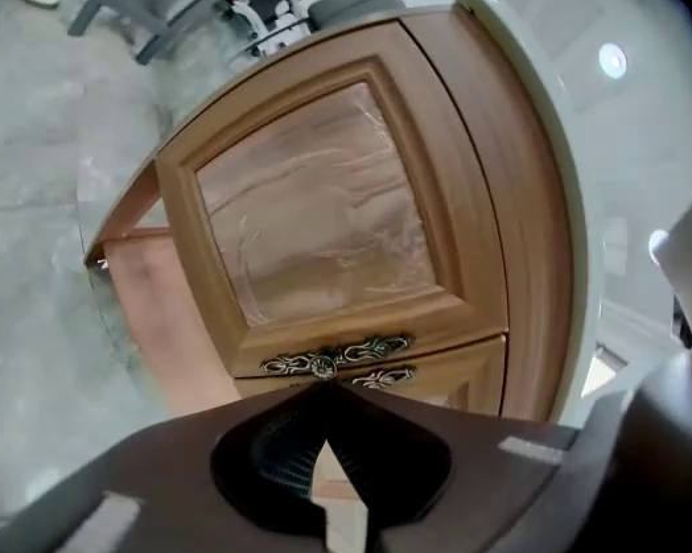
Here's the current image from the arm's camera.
**Depth of pixel (304, 206) from the viewer? Tell me briefly.**
About 155 mm from the camera.

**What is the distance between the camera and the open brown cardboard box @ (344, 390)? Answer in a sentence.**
I can't find the open brown cardboard box in this picture.

**Guess how far the panelled door @ (321, 206) is from the lens. Tell me briefly.**
Maybe 152 mm.

**Find any door handle. Give the pixel, then the depth in millimetres.**
(334, 355), 147 mm

